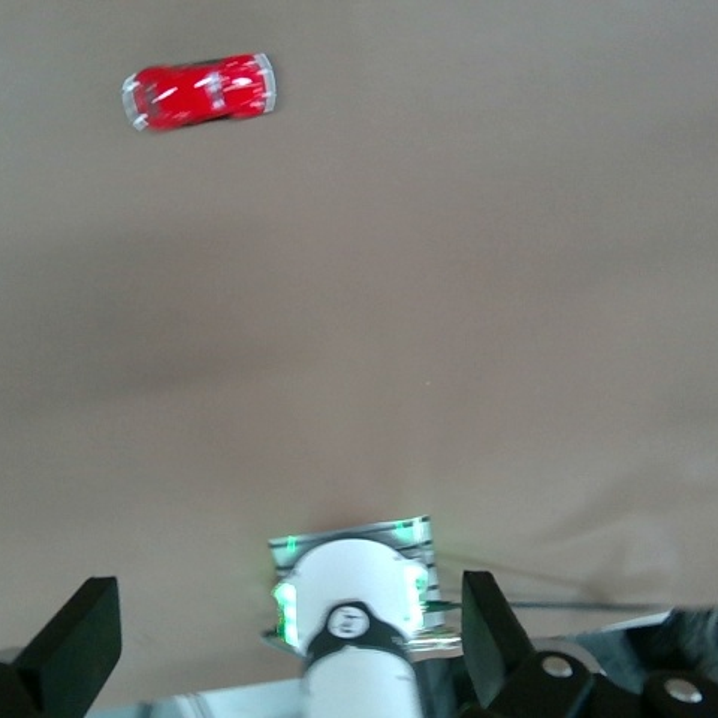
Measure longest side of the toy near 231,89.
12.7 cm

